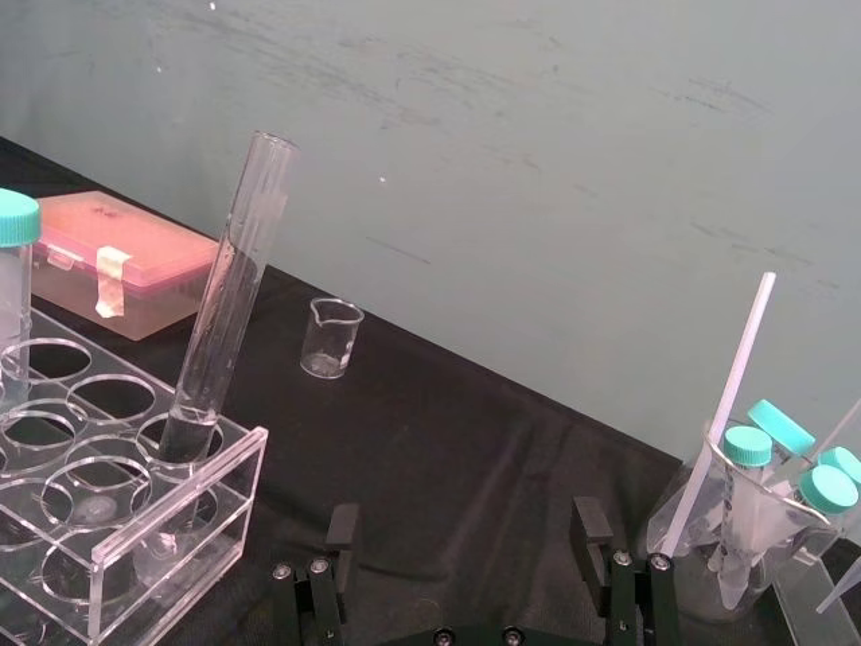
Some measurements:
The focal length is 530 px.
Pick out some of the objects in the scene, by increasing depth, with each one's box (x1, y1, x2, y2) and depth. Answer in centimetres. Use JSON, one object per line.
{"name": "plastic tube with teal cap", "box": [0, 188, 40, 384], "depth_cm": 20.3}
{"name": "plastic tube with teal cap", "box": [713, 427, 774, 610], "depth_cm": 27.2}
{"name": "plastic tube with teal cap", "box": [753, 464, 860, 554], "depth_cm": 27.4}
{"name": "plastic tube with teal cap", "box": [748, 400, 815, 495], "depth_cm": 29.8}
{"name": "pink plastic box", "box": [32, 191, 218, 340], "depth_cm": 33.5}
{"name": "small glass beaker", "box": [300, 297, 365, 380], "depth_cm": 37.0}

